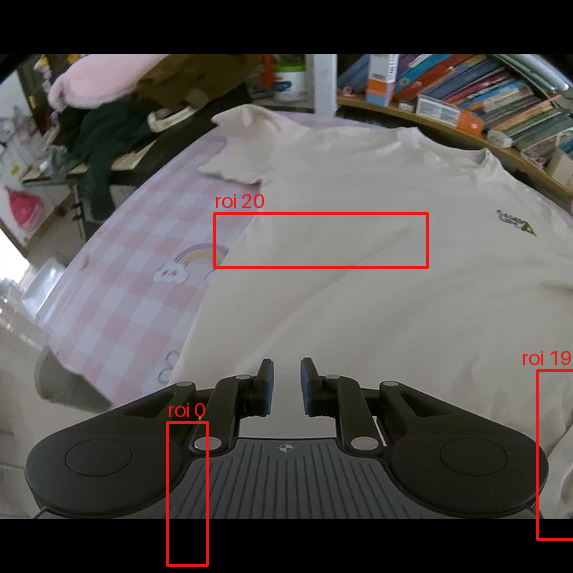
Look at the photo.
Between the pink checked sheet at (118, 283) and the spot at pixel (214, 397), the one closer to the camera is the spot at pixel (214, 397).
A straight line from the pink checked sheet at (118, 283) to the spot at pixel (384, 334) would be 26.5 cm long.
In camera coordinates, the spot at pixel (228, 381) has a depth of 9.6 cm.
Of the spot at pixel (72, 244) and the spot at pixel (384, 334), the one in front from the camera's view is the spot at pixel (384, 334).
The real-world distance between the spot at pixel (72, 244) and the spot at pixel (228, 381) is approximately 216.6 cm.
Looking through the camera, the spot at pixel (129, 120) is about 37.4 cm away.
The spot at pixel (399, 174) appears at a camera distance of 32.2 cm.
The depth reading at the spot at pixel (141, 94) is 33.0 cm.
